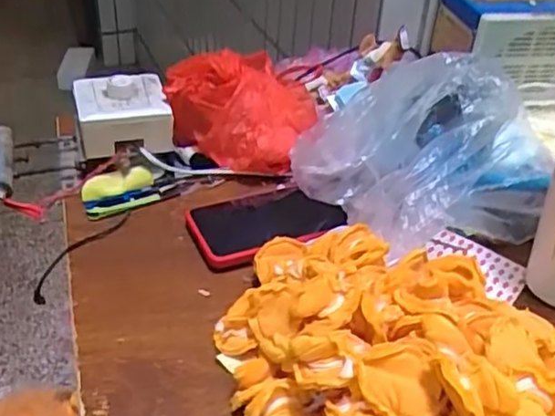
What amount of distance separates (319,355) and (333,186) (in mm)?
178

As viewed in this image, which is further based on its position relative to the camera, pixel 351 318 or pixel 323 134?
pixel 323 134

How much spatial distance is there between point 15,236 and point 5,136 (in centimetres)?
111.8

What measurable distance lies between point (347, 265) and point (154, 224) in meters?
0.208

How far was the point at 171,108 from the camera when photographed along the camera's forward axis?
617mm

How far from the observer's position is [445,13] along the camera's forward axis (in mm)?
753

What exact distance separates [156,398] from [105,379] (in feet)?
0.132

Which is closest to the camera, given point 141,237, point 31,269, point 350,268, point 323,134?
point 350,268

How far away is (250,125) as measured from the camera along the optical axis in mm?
628

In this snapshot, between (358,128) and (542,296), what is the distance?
200 millimetres

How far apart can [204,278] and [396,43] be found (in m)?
0.365

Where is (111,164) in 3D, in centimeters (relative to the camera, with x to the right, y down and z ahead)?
(-16.2, -4.2, 62.2)

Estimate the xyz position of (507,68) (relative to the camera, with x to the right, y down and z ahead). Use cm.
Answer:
(25.4, -15.4, 72.9)

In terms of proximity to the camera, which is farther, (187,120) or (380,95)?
(187,120)

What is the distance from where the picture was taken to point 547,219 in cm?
50.1

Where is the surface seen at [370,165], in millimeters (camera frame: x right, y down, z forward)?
(78, -36, 549)

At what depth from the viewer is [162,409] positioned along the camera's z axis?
17.23 inches

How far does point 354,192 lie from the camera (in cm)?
52.5

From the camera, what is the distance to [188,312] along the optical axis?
511 millimetres

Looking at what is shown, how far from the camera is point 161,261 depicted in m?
0.554

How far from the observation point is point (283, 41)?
3.832 ft

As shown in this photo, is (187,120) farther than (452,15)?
No

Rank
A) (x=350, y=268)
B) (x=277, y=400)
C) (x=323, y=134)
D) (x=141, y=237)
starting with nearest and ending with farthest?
(x=277, y=400), (x=350, y=268), (x=323, y=134), (x=141, y=237)
